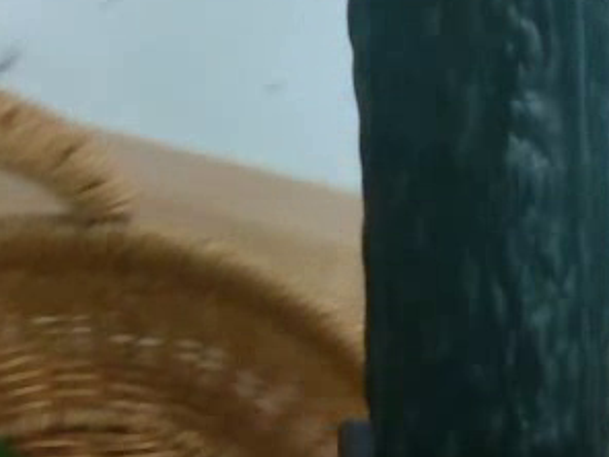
Find the real distance, not the image one, between point [505, 336] and point [426, 184].
(A) 2 centimeters
(B) 4 centimeters
(A)
From the camera, how far is point [282, 315]?
(A) 90 centimeters
(B) 37 centimeters
(C) 57 centimeters
(D) 141 centimeters
(B)
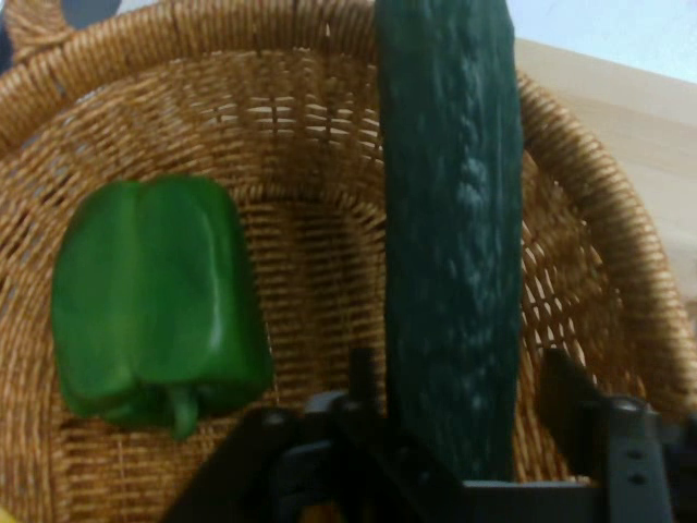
Find the real distance, not the image one, between the basket wall at pixel [588, 185] and the pepper at pixel [153, 300].
(A) 2 centimeters
(B) 3 centimeters
(C) 14 centimeters
(D) 7 centimeters
(C)
From the camera, how far is point [161, 145]?
(A) 26 centimeters
(B) 12 centimeters
(A)
